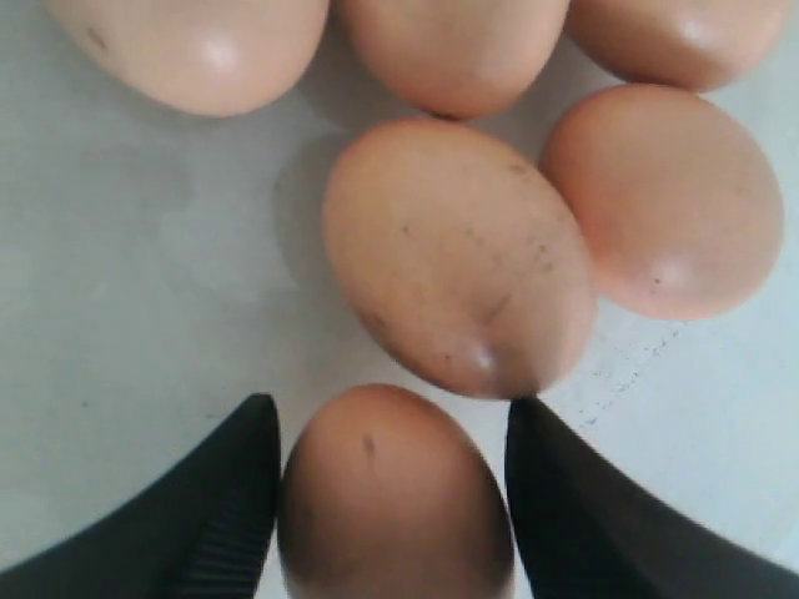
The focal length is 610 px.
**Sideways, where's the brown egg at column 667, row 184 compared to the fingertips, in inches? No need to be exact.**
right 2 in

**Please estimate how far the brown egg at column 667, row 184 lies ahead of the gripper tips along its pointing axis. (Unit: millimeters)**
approx. 8 mm

